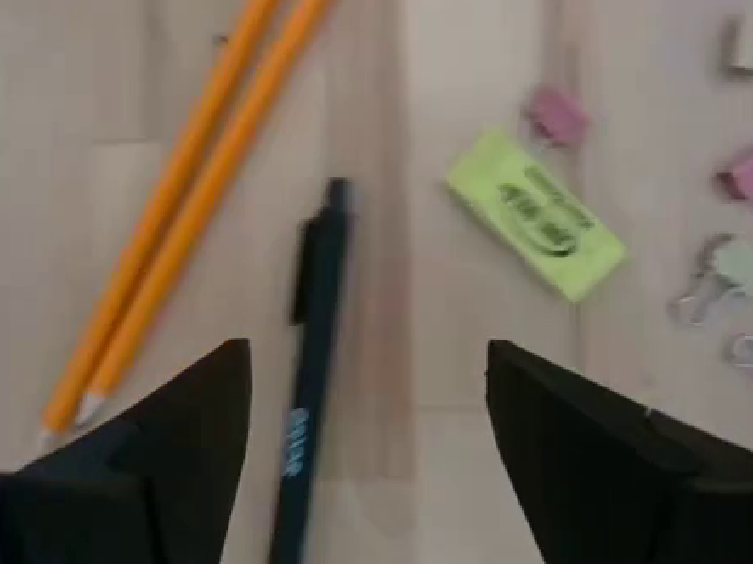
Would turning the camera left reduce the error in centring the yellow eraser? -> No
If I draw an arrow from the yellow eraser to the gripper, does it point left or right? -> Left
